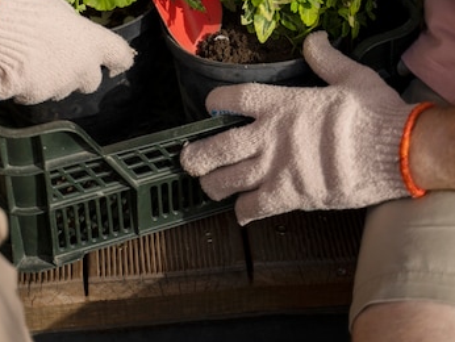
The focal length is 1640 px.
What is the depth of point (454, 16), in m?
1.389
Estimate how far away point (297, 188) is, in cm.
134.0
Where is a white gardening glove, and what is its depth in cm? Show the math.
Position in the image: (309, 142)
Edge pixels: (183, 166), (430, 105)
Apparent size = sqrt((430 - 183)^2 + (166 - 105)^2) = 254 px
True size ≈ 20.9 cm
Distance = focal length * true size / apparent size = 1640 * 20.9 / 254 = 134.9 cm
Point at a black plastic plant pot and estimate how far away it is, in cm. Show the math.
Position in the image: (297, 70)
Edge pixels: (179, 88), (418, 30)
Apparent size = sqrt((418 - 179)^2 + (88 - 30)^2) = 246 px
True size ≈ 21.0 cm
Distance = focal length * true size / apparent size = 1640 * 21.0 / 246 = 140.0 cm
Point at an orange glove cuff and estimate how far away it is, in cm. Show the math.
Position in the image: (405, 150)
Edge pixels: (412, 197), (417, 104)
Apparent size = sqrt((417 - 412)^2 + (197 - 104)^2) = 93 px
True size ≈ 7.5 cm
Distance = focal length * true size / apparent size = 1640 * 7.5 / 93 = 132.3 cm
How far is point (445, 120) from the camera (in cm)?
132.1
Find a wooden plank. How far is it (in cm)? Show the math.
Position in the image: (171, 262)
Edge pixels: (88, 279), (242, 247)
Apparent size = sqrt((242 - 88)^2 + (279 - 247)^2) = 157 px
True size ≈ 13.8 cm
Distance = focal length * true size / apparent size = 1640 * 13.8 / 157 = 144.2 cm
